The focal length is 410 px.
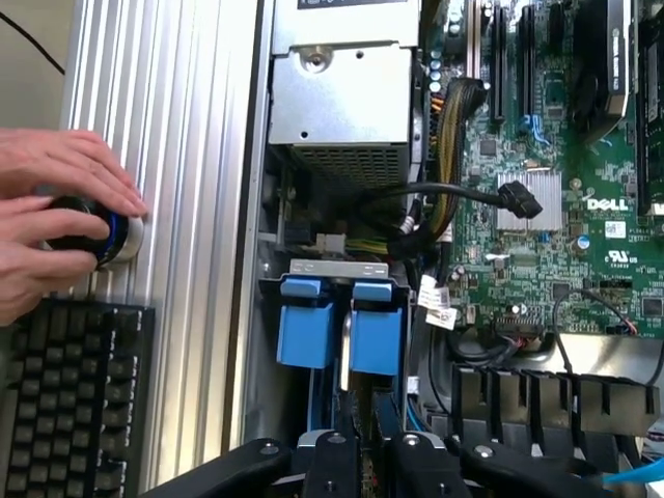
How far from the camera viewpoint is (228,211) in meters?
0.369

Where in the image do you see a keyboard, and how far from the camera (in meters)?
(74,399), 0.332 meters

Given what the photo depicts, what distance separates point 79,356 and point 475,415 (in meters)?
0.310

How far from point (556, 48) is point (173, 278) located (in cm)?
36.9

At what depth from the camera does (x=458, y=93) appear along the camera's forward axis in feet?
0.774

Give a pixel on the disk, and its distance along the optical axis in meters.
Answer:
[310, 337], 0.181 meters

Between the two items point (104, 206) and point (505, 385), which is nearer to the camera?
point (505, 385)

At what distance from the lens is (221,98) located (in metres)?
0.384

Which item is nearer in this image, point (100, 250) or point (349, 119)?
point (349, 119)

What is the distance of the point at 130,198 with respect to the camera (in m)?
0.355

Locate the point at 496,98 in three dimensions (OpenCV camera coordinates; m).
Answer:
(0.124, -0.117, 0.305)

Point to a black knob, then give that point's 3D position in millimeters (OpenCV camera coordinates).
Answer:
[98,238], at (-193, -13, 336)

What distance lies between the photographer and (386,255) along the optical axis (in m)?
0.250

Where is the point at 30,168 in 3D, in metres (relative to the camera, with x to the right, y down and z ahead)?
(-0.230, -0.065, 0.309)

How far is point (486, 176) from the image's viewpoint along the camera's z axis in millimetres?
309

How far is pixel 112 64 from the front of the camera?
16.11 inches

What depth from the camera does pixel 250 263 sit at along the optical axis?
0.576 feet

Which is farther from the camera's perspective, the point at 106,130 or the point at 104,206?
the point at 106,130

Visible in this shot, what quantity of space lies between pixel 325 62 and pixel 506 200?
0.123 m

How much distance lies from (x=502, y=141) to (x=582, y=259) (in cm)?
10.4
